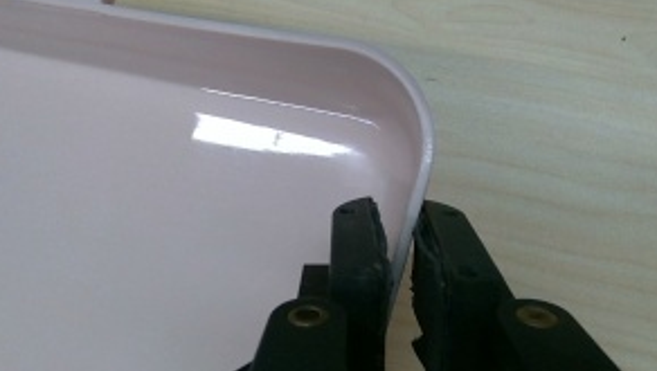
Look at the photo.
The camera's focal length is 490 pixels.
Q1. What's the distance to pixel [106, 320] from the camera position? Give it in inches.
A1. 6.4

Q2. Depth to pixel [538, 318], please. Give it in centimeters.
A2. 6.8

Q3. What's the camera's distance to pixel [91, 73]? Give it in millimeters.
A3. 187

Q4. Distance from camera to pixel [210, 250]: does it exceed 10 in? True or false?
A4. False.

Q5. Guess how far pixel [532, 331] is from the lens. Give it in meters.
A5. 0.065

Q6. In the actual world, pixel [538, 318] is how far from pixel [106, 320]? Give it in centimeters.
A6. 14.1

